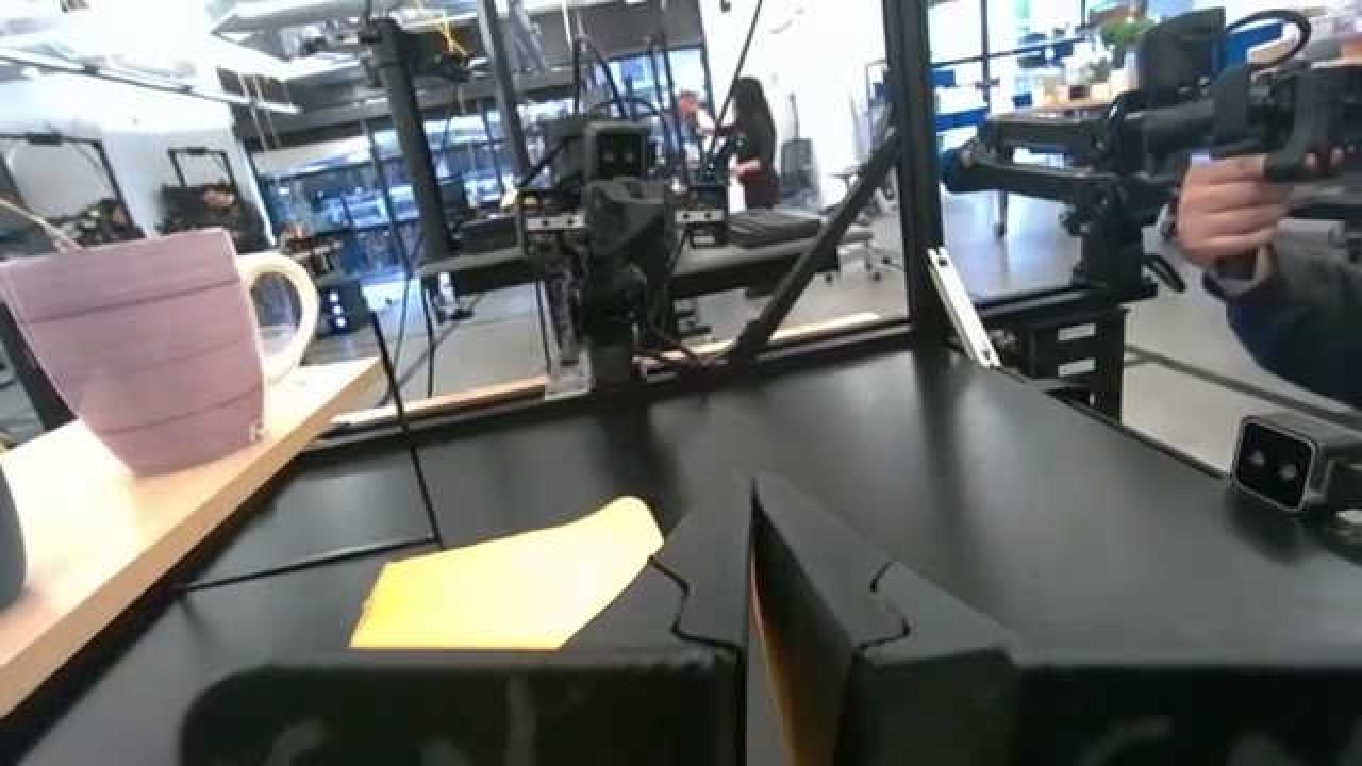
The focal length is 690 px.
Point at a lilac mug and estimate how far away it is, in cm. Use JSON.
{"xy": [135, 315], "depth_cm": 28.3}
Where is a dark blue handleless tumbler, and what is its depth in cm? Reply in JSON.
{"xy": [11, 533], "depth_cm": 21.4}
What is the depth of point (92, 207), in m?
3.740
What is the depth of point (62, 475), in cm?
33.1
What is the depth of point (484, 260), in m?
1.161
